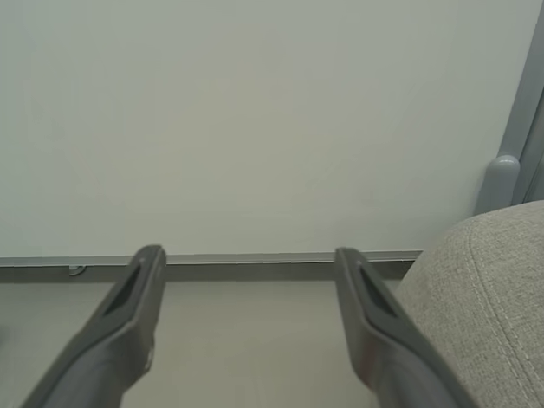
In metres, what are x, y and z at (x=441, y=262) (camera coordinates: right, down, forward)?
(0.118, 0.042, 0.304)

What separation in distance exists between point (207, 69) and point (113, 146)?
16.5 cm

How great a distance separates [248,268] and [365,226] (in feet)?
0.744

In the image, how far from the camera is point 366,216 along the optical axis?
607 millimetres

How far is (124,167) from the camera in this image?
0.561m

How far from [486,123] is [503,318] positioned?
0.354 metres

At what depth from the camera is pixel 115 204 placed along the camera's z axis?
0.597 metres

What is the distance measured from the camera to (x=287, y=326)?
2.066ft

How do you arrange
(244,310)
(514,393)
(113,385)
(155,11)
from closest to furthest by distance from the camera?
(113,385) → (514,393) → (155,11) → (244,310)

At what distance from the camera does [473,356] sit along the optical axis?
236 millimetres

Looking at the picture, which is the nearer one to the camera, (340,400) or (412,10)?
(412,10)

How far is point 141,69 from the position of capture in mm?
487

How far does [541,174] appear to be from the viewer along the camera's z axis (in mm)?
556

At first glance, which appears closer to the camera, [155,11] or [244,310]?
[155,11]

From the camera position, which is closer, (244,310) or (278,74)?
(278,74)

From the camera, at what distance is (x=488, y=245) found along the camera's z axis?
28.4 cm

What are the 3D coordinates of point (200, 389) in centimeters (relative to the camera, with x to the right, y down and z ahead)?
(-9.4, 24.7, 54.5)

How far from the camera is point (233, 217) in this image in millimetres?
608

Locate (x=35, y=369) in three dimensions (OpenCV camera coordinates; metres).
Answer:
(-0.344, 0.242, 0.575)

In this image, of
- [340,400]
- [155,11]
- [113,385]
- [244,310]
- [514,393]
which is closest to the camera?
[113,385]

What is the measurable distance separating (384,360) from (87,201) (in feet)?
1.934

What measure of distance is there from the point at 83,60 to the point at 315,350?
479 millimetres

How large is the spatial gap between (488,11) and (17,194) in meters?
0.632
